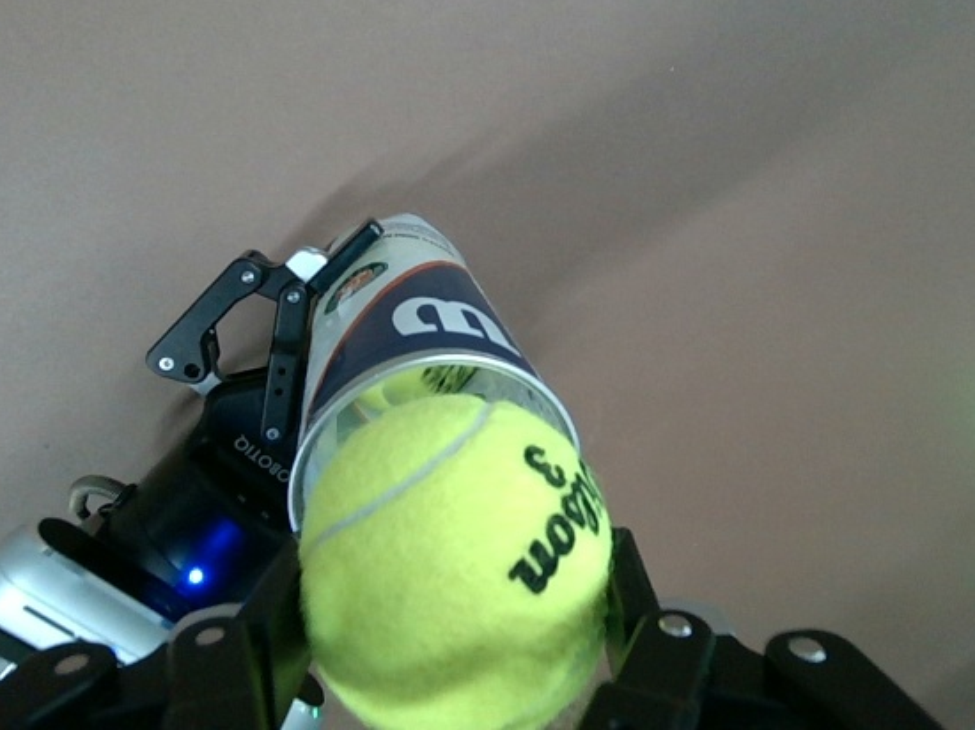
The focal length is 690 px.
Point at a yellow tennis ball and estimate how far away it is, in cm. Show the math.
Pixel: (456, 534)
Edge pixels: (302, 562), (608, 562)
Size in pixels = 608 - 302 = 306 px
Real size ≈ 6.0 cm
Depth = focal length · real size / size in pixels = 690 · 6.0 / 306 = 13.5 cm
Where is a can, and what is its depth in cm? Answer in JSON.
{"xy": [405, 326], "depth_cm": 18.4}
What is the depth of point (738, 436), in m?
0.455
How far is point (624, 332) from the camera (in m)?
0.411
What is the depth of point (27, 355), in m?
0.342
